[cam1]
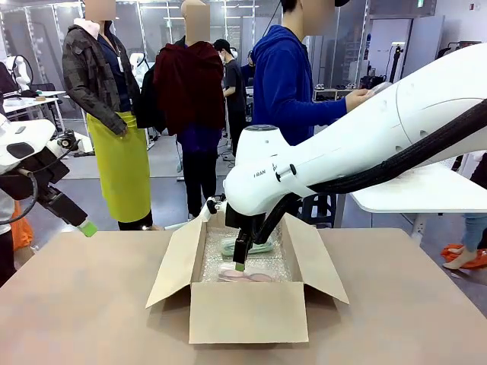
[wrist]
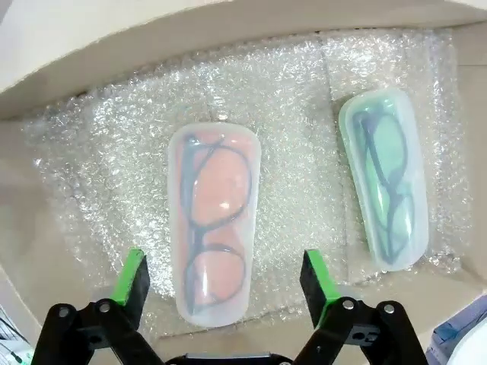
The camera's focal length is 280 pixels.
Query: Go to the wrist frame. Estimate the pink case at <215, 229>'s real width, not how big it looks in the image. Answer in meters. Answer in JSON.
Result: {"value_m": 0.066}
